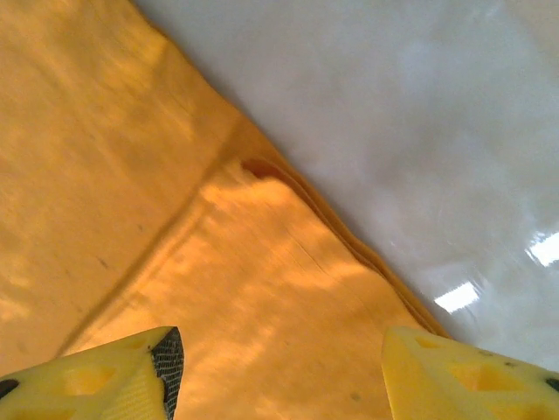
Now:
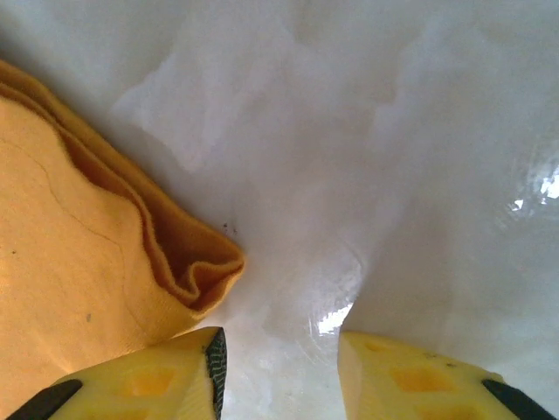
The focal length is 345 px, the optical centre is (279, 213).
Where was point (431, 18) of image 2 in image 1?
out of view
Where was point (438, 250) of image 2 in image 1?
out of view
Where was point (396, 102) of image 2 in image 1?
out of view
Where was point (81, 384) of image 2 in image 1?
on the gripper
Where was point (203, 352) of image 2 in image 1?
on the gripper
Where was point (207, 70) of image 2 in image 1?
[490, 271]
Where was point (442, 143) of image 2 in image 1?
out of view
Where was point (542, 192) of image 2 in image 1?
out of view
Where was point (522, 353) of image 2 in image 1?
out of view
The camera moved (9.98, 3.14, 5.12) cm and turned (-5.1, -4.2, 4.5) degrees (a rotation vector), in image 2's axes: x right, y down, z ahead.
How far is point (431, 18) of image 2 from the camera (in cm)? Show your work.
Match in image 1: out of view, so can't triangulate
Depth by eye ≈ 5.3 cm
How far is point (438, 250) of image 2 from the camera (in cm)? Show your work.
Match in image 1: out of view, so can't triangulate
Depth by eye ≈ 7.0 cm
